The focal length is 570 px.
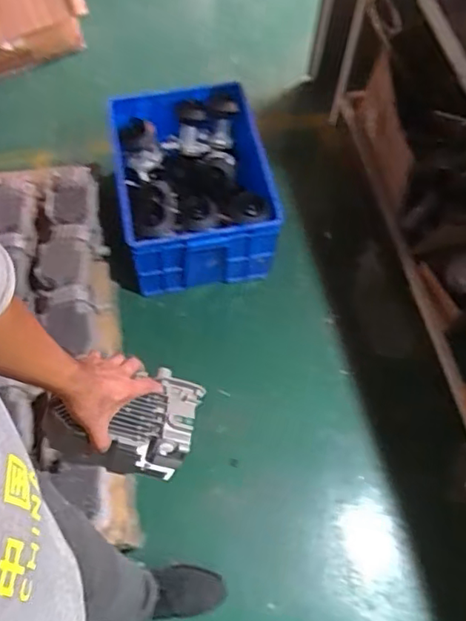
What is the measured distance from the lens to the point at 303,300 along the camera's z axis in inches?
68.00

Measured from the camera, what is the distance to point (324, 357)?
168.4 cm

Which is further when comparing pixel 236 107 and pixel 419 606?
pixel 236 107

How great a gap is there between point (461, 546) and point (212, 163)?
125.9 cm

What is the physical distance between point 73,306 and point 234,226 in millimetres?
469

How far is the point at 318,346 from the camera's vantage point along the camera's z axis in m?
1.69

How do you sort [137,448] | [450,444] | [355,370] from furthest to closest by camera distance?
[355,370] > [450,444] > [137,448]

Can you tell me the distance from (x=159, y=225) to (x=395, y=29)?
0.93m

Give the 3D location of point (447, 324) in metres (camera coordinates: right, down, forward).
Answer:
(0.598, 0.041, 1.616)

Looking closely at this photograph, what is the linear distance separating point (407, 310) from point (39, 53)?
1.63m

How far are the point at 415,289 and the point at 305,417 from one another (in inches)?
18.83

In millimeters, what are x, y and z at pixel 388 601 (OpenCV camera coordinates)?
(374, 701, 1362)

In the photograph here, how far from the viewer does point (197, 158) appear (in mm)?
1763

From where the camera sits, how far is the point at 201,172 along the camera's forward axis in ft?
5.84

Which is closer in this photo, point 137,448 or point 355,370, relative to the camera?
point 137,448

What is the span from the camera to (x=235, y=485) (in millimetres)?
1522

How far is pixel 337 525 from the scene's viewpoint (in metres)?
1.45

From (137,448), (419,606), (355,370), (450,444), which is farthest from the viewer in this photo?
(355,370)

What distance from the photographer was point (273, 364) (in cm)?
166.8

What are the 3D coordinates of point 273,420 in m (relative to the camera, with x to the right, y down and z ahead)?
(0.113, 0.309, 1.587)

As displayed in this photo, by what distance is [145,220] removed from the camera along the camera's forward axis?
1504 mm

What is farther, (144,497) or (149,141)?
(149,141)

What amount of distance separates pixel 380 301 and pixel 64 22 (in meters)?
1.39
